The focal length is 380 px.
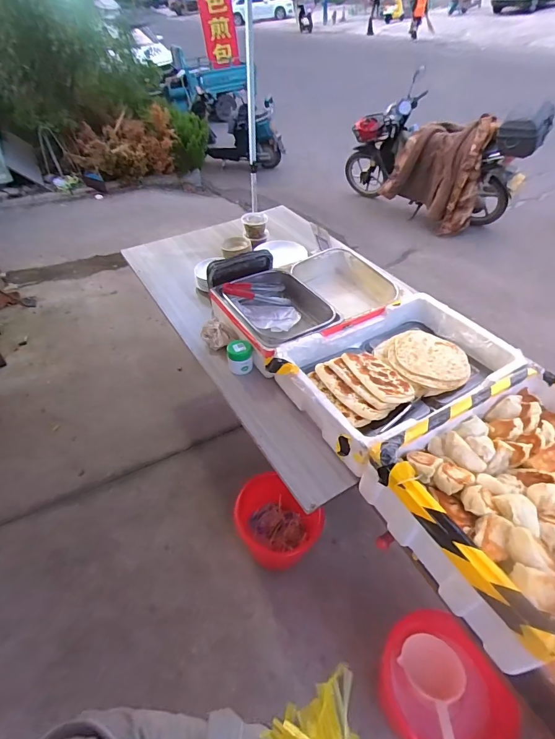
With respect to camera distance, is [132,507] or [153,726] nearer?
[153,726]

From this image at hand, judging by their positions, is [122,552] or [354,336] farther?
[122,552]

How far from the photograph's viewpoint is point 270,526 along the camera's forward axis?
56.50 inches

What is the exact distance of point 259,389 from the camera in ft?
3.644

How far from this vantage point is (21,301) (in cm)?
238.9

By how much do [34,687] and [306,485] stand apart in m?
1.048

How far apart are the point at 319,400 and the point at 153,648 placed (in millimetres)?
1028

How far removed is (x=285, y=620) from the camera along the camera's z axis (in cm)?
128.4

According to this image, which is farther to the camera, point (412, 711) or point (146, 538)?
point (146, 538)

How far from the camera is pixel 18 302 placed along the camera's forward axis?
7.903 feet

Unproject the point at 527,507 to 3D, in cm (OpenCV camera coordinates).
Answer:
(46.8, 25.8, 71.5)

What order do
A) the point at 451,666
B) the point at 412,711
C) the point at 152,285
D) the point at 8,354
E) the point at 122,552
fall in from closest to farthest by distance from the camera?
the point at 412,711
the point at 451,666
the point at 122,552
the point at 152,285
the point at 8,354

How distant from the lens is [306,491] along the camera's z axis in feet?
2.884

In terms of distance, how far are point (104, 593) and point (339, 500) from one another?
925mm

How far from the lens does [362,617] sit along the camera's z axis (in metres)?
1.357

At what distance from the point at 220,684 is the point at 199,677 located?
70mm

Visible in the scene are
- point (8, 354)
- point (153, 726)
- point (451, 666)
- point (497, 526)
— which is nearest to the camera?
point (153, 726)

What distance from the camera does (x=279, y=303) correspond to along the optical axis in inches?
52.70

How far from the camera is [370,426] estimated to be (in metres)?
0.978

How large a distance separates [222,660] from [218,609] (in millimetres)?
141

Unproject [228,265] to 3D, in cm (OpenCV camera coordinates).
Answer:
(-16.8, -35.9, 132.2)

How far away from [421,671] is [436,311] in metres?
1.034

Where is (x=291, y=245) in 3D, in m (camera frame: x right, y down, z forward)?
(0.058, -0.518, 1.592)
